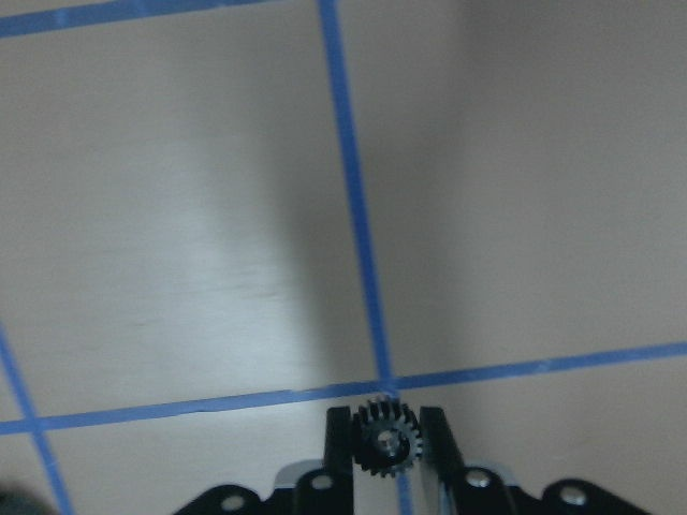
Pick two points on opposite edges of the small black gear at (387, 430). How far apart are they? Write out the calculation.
True span ~ 2.3 cm
Edges: (387, 398), (387, 474)
Apparent span = 474 - 398 = 76 px
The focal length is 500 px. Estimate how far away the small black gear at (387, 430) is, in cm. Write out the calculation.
Depth = focal length * true span / apparent span = 500 * 2.3 / 76 = 15.1 cm
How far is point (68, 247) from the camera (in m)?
0.298
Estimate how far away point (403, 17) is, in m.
0.267
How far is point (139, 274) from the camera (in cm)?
30.4
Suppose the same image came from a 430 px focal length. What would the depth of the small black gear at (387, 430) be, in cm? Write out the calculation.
Depth = focal length * true span / apparent span = 430 * 2.3 / 76 = 13.0 cm
